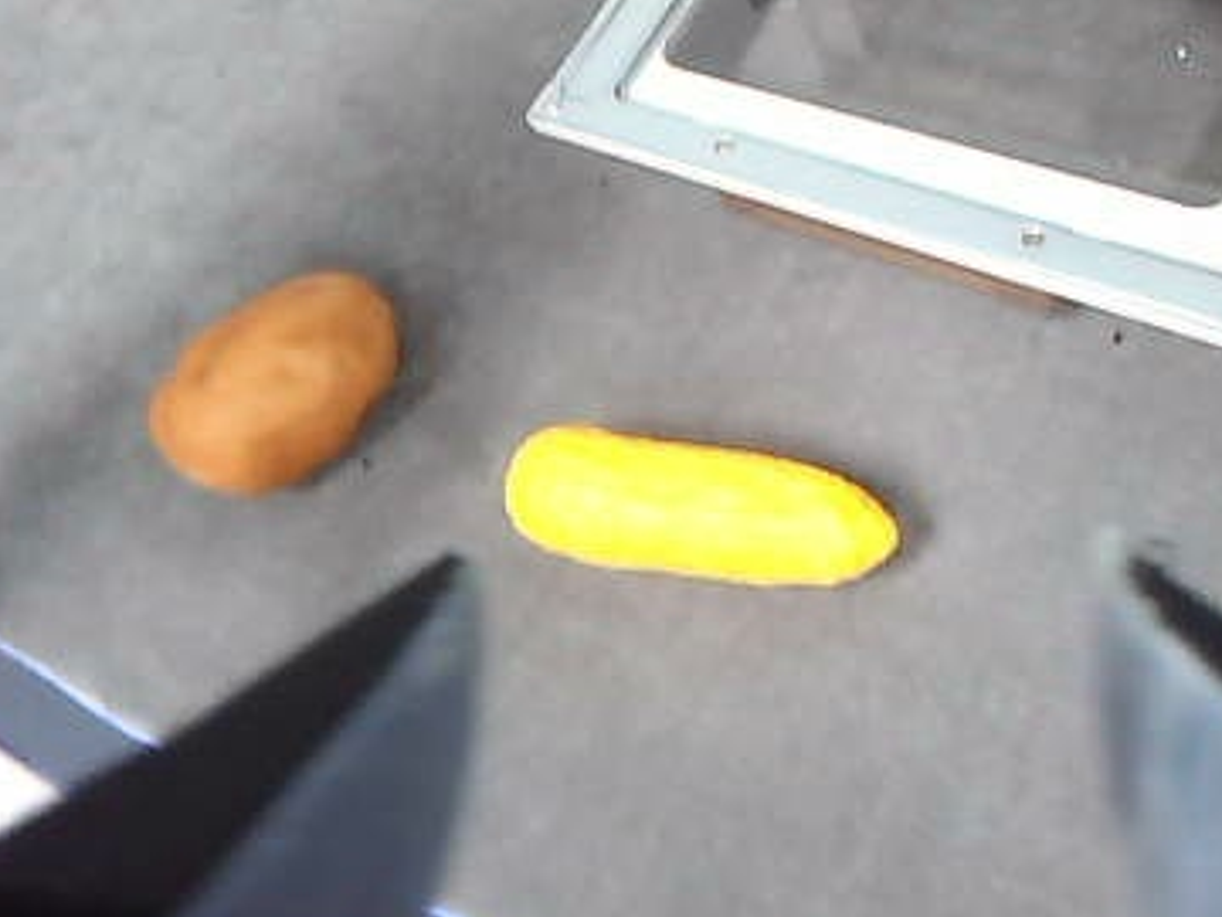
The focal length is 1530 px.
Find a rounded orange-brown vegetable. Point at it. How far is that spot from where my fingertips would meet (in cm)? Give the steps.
Where the fingertips would meet: pixel (813, 659), depth ≈ 12.3 cm
Rounded orange-brown vegetable: pixel (273, 388), depth ≈ 53.9 cm
Forward = object depth - fingertip depth = 53.9 - 12.3 = 41.6 cm
Right of the fingertips ≈ -18.7 cm
Down from the fingertips ≈ 0.5 cm
Distance = √(forward² + right² + down²) = √(41.6² + (-18.7)² + 0.5²) = 45.6 cm
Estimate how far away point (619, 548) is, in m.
0.493
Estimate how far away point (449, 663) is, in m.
0.115
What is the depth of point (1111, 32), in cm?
57.0
